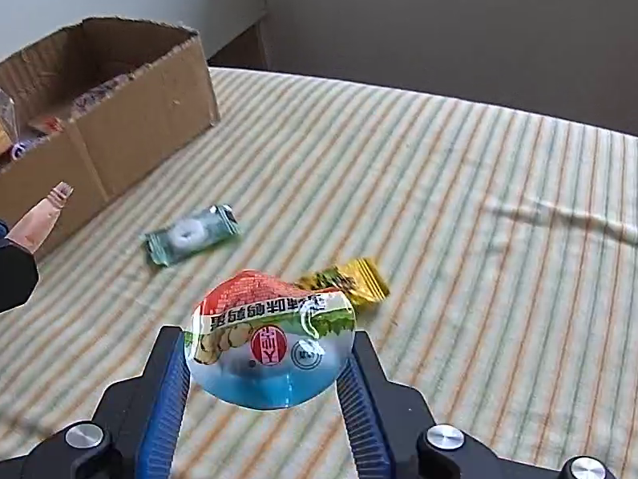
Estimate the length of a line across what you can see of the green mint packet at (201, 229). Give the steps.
Physical span ≈ 4.8 cm
Opposite edges: (147, 254), (233, 216)
Apparent span = √((233 − 147)² + (254 − 216)²) = 94 px
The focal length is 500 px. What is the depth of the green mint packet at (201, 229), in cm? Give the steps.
Depth = focal length × physical span / apparent span = 500 × 4.8 / 94 = 25.5 cm
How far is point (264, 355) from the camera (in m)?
0.10
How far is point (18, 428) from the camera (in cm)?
18.1
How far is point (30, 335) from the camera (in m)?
0.22
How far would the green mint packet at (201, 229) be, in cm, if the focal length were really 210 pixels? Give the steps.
Depth = focal length × physical span / apparent span = 210 × 4.8 / 94 = 10.7 cm
